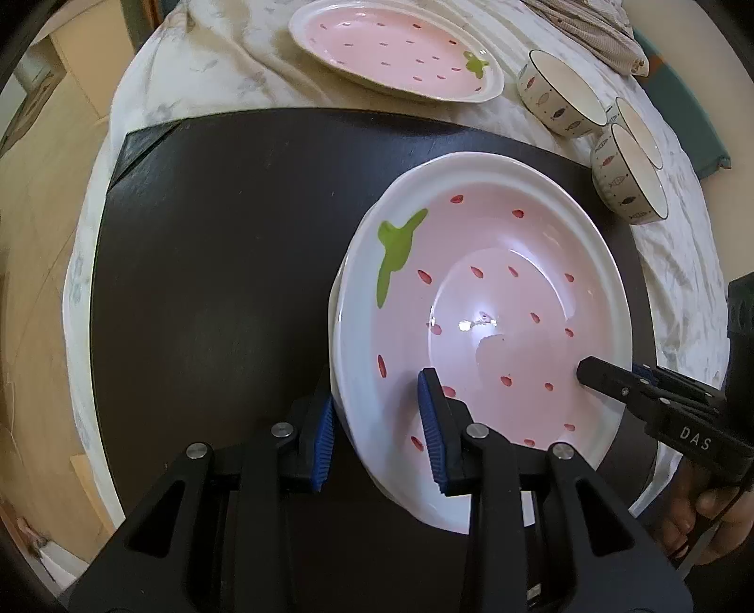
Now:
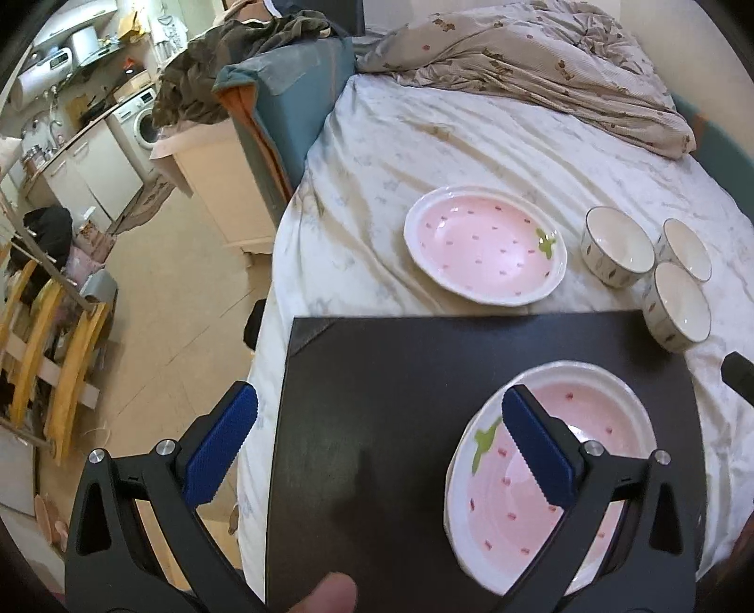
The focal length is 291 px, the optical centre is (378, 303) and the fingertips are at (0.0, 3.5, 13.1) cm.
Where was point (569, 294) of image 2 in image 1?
[505, 118]
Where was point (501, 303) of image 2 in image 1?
[414, 94]
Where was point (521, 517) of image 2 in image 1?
[464, 394]
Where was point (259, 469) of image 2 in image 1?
[80, 365]
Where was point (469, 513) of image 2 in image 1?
[378, 381]
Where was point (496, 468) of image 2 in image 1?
[417, 301]
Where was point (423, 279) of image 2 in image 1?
[306, 69]
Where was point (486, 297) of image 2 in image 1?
[394, 86]
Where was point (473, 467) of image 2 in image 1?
[378, 293]
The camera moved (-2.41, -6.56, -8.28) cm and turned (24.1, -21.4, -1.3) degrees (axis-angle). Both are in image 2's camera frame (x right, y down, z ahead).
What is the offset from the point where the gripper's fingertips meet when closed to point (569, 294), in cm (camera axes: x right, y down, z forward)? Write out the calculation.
Match in image 1: (505, 118)
Lens distortion: too large to triangulate
Estimated depth ≈ 28.2 cm
Right of the camera ≈ 21.8 cm
Down from the camera ≈ -0.9 cm
From the fingertips = (right, down, depth) - fingertips = (21.8, -0.9, 28.2) - (0.0, 3.5, 13.1) = (21.8, -4.4, 15.1) cm
Between the fingers? no
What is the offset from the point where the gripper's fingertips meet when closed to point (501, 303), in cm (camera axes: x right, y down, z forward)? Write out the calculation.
Match in image 1: (414, 94)
Lens distortion: too large to triangulate
Estimated depth ≈ 26.1 cm
Right of the camera ≈ 11.7 cm
Down from the camera ≈ 0.1 cm
From the fingertips = (right, down, depth) - fingertips = (11.7, 0.1, 26.1) - (0.0, 3.5, 13.1) = (11.7, -3.4, 13.0) cm
Between the fingers? no
